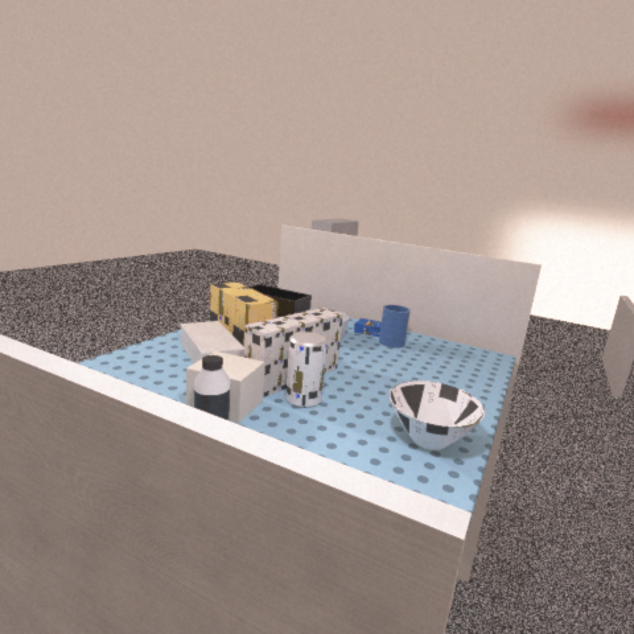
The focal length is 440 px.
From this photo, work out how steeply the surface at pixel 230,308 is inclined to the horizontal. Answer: Approximately 90°
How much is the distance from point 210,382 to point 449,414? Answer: Approximately 39.2 centimeters
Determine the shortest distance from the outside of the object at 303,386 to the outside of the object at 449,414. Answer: Approximately 12.8 centimeters
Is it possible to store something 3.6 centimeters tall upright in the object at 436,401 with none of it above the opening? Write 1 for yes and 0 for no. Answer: 1
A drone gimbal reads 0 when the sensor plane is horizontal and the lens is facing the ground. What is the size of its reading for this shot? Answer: Approximately 73°
